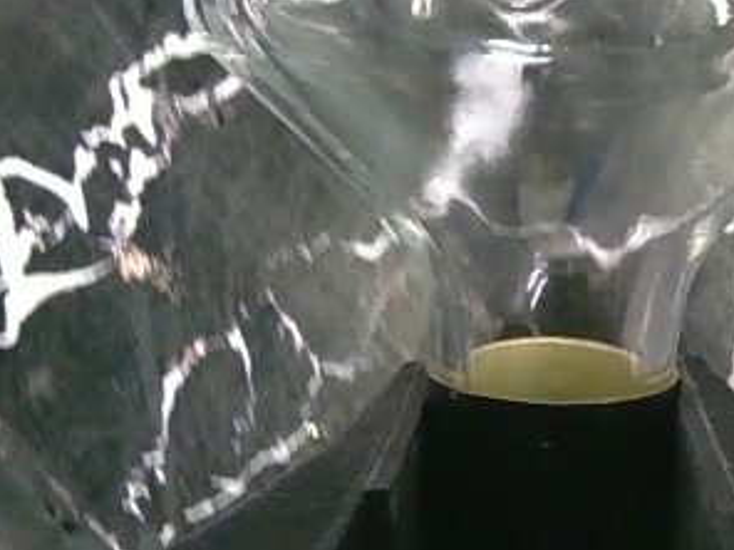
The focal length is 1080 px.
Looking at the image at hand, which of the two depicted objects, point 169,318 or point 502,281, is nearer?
point 502,281

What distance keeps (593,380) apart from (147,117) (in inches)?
3.36

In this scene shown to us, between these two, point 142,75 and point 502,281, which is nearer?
point 502,281

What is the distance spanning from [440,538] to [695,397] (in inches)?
1.30

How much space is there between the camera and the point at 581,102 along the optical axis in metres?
0.099

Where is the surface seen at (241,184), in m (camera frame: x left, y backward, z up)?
(0.018, -0.166, 0.014)

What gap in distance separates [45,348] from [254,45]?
87 mm

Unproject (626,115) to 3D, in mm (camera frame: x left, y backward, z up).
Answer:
(-25, -100, 15)

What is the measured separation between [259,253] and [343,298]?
14 millimetres

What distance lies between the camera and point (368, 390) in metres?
0.167

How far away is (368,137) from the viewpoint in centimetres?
10.8

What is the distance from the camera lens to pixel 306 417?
0.559 ft

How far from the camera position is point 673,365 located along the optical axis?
4.81 inches

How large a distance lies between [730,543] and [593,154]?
0.126ft

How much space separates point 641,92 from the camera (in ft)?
0.323

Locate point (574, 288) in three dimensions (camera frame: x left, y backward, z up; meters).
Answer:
(-0.022, -0.112, -0.001)

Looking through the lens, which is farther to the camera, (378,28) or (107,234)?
(107,234)

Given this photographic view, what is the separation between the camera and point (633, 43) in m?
0.097

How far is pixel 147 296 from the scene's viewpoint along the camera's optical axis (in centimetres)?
17.3

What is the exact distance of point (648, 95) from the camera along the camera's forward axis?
9.8cm
